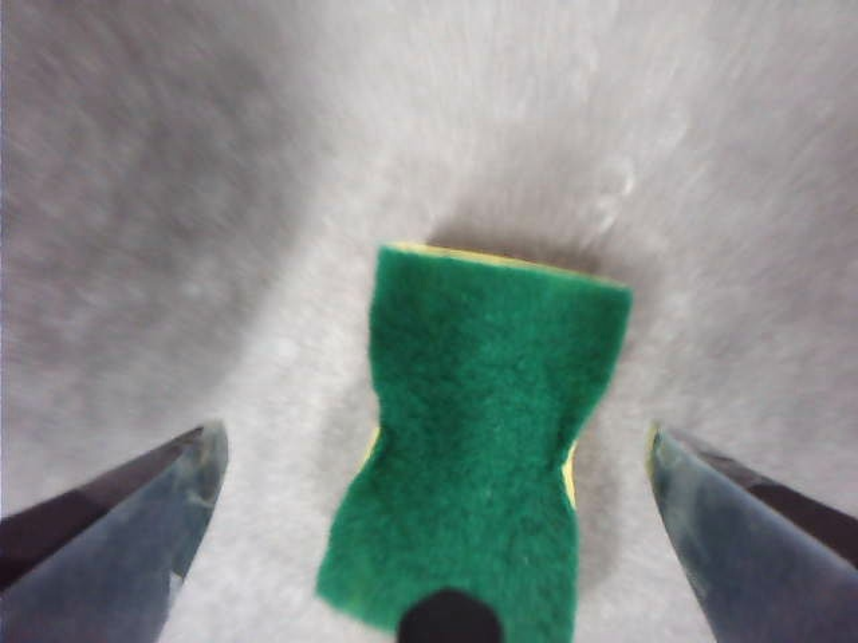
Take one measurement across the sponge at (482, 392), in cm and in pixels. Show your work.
True span ≈ 8.2 cm
Opposite edges: (447, 589), (506, 260)
Span in pixels = √((506 − 447)² + (589 − 260)²) = 334 px
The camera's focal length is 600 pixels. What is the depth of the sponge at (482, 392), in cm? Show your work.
Distance = focal length × true span ÷ span in pixels = 600 × 8.2 ÷ 334 = 14.7 cm
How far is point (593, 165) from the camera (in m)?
0.184
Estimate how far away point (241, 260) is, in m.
0.199
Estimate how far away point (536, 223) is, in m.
0.185
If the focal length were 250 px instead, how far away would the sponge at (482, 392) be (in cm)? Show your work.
Distance = focal length × true span ÷ span in pixels = 250 × 8.2 ÷ 334 = 6.1 cm
